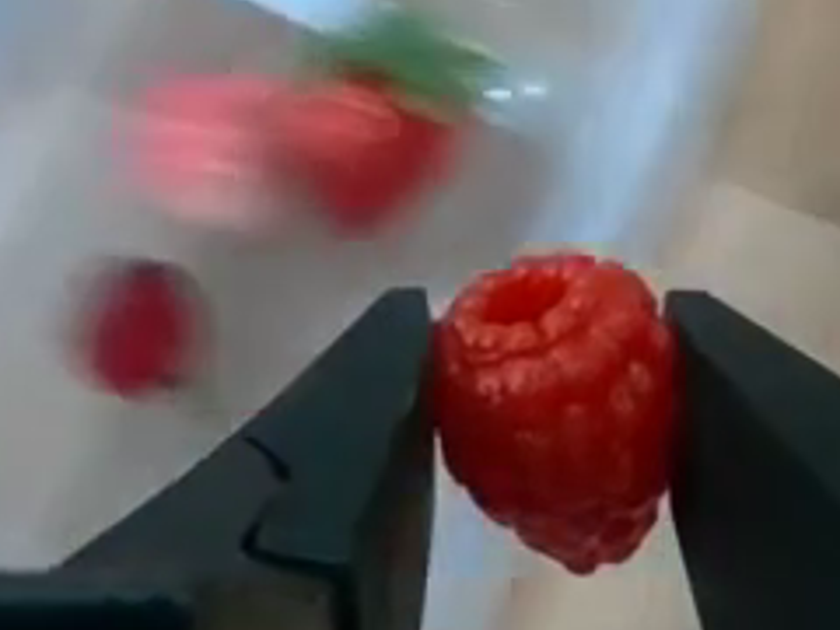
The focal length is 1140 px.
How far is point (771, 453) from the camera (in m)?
0.076
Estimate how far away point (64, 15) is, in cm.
21.9
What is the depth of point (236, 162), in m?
0.195
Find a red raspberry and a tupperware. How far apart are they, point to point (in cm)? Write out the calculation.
Red raspberry: pixel (558, 400), depth ≈ 9.0 cm
Tupperware: pixel (215, 8), depth ≈ 22.1 cm
Gap across the image ≈ 7.3 cm
Depth gap = 22.1 − 9.0 = 13.1 cm
Straight-line distance = √(gap across the image² + depth gap²) = √(7.3² + 13.1²) = 15.0 cm
